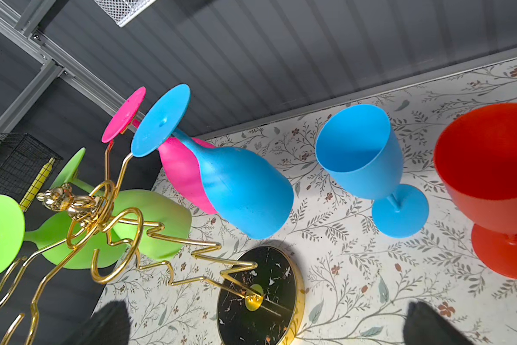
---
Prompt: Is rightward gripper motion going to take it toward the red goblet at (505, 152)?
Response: yep

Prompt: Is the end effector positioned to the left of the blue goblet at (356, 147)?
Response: yep

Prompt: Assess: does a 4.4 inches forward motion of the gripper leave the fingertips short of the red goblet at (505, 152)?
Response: yep

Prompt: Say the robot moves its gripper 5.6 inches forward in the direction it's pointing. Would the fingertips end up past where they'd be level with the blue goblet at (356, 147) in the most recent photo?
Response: nope

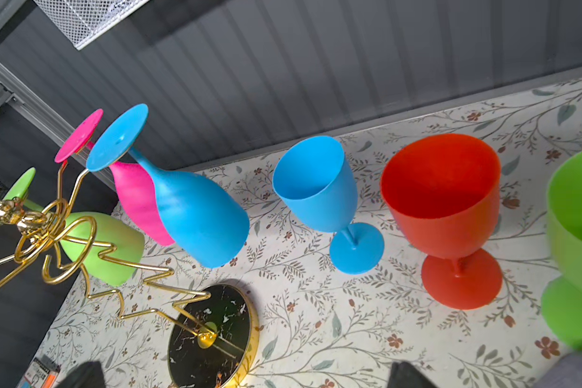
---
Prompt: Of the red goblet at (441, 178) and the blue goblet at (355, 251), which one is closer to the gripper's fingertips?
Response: the red goblet

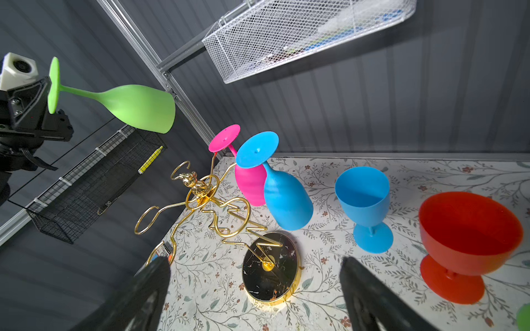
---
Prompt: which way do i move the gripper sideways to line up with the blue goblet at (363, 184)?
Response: right

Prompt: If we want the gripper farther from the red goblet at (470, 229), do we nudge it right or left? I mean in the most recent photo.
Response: left

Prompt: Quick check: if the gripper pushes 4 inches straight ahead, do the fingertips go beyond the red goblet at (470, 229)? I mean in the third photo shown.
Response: nope

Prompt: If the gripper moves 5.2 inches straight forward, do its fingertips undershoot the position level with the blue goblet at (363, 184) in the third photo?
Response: yep

